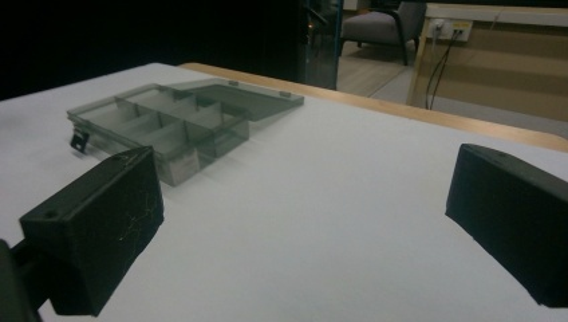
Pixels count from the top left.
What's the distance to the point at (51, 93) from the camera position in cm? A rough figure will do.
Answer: 54 cm
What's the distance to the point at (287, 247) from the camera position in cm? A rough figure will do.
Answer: 23 cm
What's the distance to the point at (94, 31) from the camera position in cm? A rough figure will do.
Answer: 70 cm
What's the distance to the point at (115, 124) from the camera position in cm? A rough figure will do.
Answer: 37 cm
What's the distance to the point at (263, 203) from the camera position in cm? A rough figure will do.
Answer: 28 cm
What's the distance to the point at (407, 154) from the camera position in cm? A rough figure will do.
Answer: 33 cm
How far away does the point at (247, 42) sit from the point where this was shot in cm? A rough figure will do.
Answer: 126 cm
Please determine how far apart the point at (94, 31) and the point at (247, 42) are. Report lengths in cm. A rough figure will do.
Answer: 67 cm
